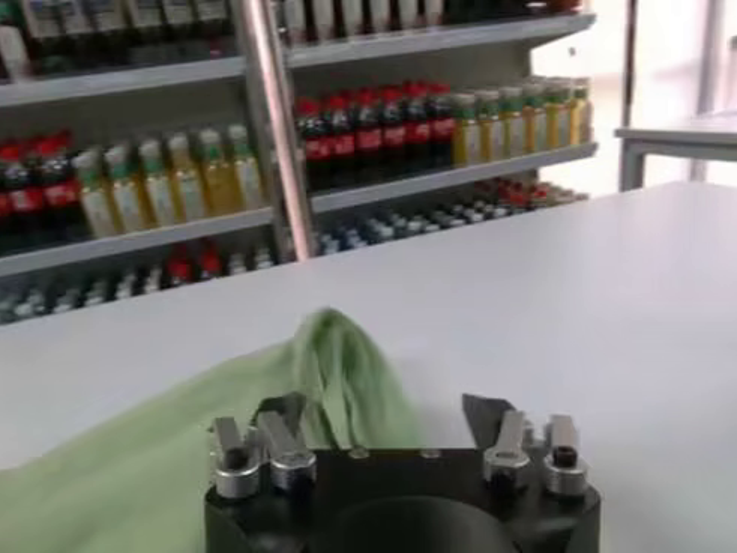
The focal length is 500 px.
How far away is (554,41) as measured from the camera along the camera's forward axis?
1564 mm

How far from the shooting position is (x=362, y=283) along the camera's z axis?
49.6cm

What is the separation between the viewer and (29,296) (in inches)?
47.56

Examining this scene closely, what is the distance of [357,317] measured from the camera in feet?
1.40

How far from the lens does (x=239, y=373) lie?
32.3cm

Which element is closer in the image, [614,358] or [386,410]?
[386,410]

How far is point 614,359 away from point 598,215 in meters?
0.33

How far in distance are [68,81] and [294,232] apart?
57.6 cm

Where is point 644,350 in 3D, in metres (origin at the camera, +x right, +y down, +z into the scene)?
(0.186, 0.050, 0.336)

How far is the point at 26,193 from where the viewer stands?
1.07 metres

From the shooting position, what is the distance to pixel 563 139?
1.46 metres

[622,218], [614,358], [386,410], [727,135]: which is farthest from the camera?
[727,135]

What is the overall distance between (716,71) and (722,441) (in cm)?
256.8

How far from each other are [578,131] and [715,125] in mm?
373

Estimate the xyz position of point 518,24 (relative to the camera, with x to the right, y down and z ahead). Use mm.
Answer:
(391, -655, 1307)

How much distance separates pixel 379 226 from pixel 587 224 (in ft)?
2.83

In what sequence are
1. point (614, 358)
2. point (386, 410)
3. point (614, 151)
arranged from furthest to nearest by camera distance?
point (614, 151) > point (614, 358) > point (386, 410)

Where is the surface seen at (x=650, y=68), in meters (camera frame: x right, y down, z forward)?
(1.191, -0.877, 2.124)

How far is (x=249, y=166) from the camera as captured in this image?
3.951 feet

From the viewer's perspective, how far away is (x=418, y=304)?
0.44 meters

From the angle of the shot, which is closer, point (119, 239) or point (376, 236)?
point (119, 239)

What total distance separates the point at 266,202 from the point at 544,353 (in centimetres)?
100.6

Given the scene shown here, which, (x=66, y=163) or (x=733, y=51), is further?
(x=733, y=51)
